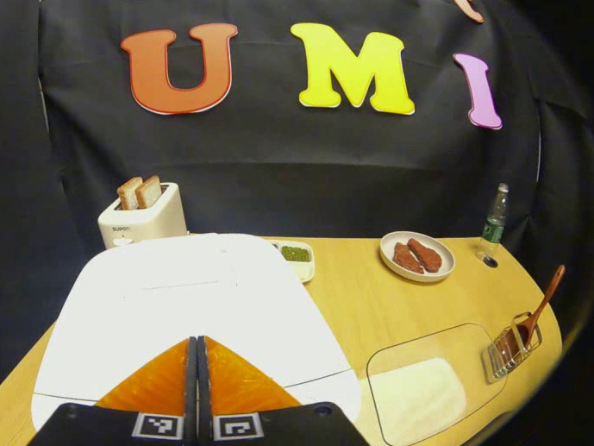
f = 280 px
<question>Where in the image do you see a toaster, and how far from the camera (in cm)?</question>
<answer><141, 223>, 39.7 cm</answer>
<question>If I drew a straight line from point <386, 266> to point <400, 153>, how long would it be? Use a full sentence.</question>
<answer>The actual distance between point <386, 266> and point <400, 153> is close to 35.5 cm.</answer>
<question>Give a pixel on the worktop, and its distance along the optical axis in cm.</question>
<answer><347, 296>, 48.4 cm</answer>
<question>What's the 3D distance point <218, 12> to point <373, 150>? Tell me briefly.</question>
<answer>Straight-line distance, point <218, 12> to point <373, 150>: 58.2 cm.</answer>
